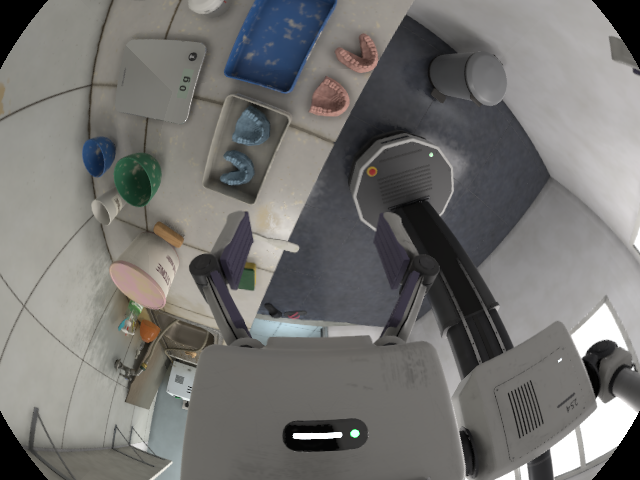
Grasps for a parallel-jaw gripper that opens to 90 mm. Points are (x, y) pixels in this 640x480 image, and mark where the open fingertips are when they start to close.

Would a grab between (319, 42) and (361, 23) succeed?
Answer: No

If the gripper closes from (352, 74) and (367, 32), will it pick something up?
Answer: Yes

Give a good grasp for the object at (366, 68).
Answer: [[346, 72], [372, 35]]

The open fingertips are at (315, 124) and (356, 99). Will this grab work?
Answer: No

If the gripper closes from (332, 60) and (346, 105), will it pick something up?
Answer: No

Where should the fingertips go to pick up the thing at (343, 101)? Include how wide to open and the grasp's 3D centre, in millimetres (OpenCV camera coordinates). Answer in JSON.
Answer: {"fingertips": [[307, 96], [352, 105]], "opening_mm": 84, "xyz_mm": [19, -250, 337]}

